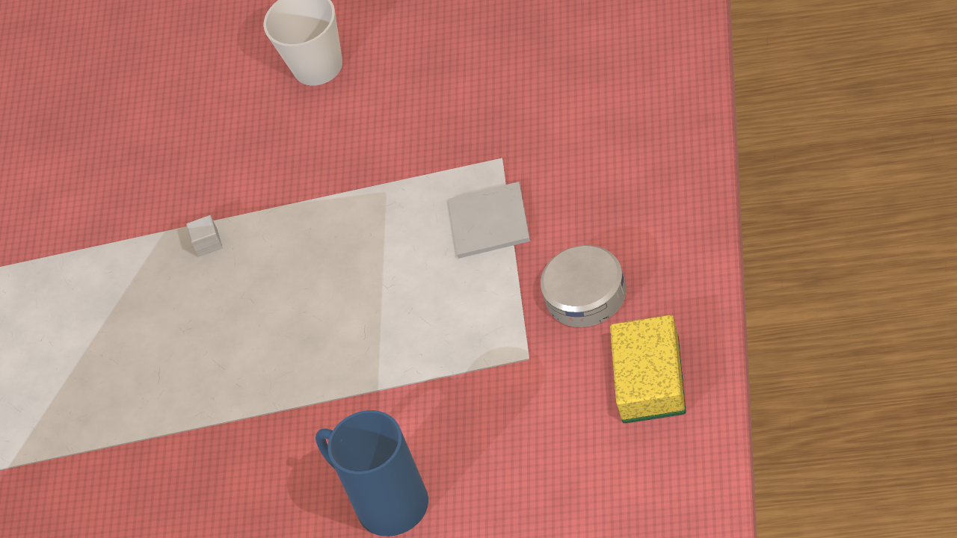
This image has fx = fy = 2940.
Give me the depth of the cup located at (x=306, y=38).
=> About 3.32 meters.
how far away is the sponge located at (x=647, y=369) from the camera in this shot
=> About 2.93 meters.
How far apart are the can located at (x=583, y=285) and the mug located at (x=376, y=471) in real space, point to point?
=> About 0.33 meters.
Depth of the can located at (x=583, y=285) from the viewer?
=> About 3.01 meters.
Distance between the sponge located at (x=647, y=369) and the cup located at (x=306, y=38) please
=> About 0.65 meters.
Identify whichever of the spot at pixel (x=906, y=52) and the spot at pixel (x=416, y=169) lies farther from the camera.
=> The spot at pixel (x=906, y=52).
